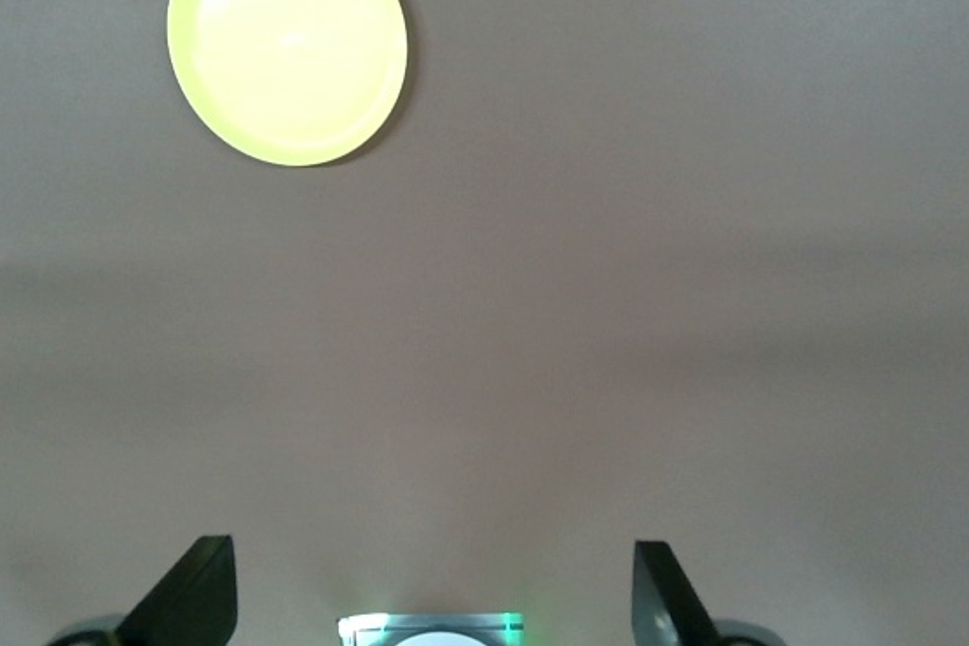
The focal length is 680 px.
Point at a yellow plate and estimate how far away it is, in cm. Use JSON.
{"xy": [285, 16], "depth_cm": 52.2}
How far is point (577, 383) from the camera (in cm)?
62.4
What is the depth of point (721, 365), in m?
0.61
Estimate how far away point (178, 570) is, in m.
0.13
